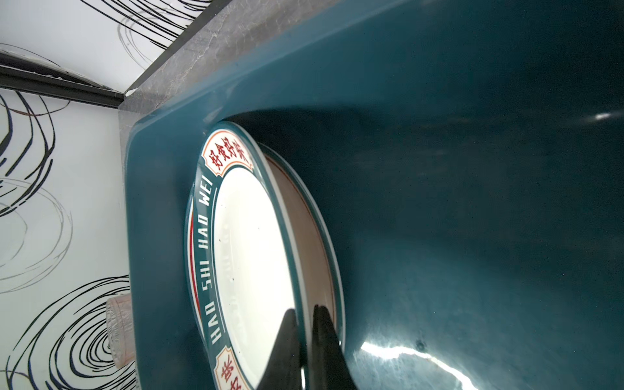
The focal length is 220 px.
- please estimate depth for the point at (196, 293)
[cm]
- 22.7 cm.
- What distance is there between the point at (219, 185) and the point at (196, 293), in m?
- 0.116 m.
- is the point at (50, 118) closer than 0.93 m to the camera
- Yes.
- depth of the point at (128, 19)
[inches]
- 12.1 in.
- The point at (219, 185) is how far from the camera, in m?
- 0.193 m.
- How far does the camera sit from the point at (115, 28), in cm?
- 32.7 cm.
